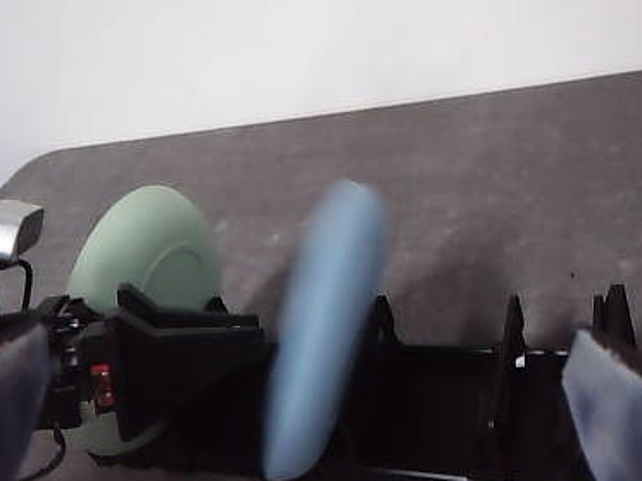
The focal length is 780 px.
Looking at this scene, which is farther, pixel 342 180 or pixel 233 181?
pixel 233 181

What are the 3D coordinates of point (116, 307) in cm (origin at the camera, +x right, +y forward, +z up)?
(-11.6, 44.3, -3.8)

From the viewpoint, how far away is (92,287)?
486mm

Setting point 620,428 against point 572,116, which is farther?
point 572,116

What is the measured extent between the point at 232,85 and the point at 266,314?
376 millimetres

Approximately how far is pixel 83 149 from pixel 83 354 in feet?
2.495

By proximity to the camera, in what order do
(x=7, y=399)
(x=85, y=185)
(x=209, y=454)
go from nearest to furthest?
(x=7, y=399) → (x=209, y=454) → (x=85, y=185)

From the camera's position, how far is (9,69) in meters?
1.055

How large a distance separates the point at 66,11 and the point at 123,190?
23.7 centimetres

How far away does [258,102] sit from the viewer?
3.192 feet

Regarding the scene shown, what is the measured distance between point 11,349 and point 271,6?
0.809m

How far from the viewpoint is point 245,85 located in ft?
3.147

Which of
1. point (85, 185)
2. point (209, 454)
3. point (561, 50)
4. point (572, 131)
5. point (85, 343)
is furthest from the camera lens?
point (85, 185)

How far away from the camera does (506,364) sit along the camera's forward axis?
1.584 feet

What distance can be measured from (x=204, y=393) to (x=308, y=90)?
447 millimetres

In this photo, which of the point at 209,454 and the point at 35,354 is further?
the point at 209,454

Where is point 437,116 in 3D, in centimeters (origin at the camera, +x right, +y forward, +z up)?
(12.9, 85.8, 13.8)

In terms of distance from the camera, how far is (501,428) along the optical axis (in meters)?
0.468

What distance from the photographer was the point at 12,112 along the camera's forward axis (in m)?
1.109

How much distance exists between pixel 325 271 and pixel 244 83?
576 mm

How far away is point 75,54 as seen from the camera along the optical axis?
1003mm

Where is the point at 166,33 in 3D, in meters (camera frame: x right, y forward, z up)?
(-0.190, 0.939, 0.255)

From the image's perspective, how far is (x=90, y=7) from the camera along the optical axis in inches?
37.24
